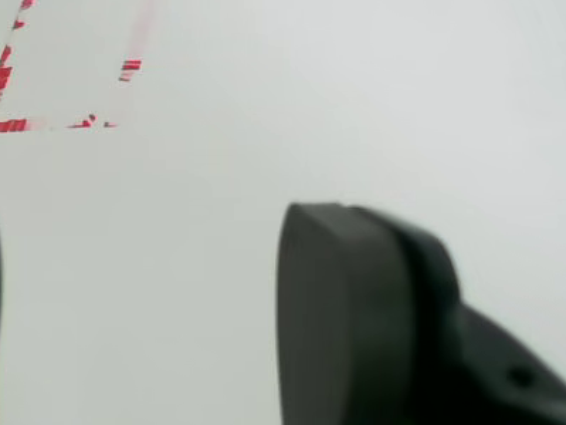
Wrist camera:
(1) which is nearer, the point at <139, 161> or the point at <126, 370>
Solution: the point at <126, 370>
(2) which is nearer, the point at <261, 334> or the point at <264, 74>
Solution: the point at <261, 334>
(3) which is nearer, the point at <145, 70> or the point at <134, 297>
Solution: the point at <134, 297>
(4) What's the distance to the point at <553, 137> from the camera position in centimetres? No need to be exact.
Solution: 31 cm
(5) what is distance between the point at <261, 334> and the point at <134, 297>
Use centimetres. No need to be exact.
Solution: 6 cm
